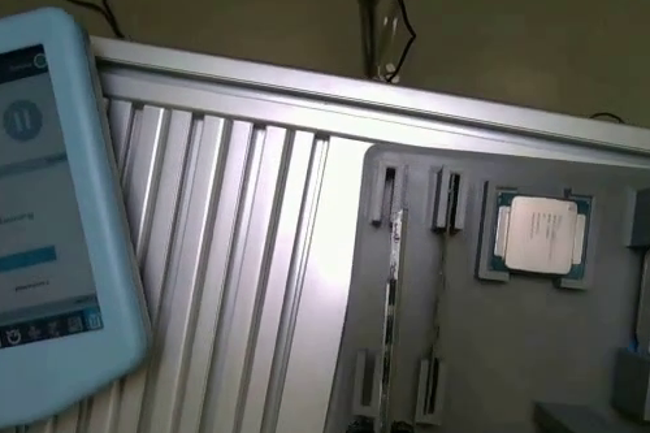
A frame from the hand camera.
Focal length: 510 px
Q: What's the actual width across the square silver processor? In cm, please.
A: 4.9 cm
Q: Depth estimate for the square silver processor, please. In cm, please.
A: 28.6 cm
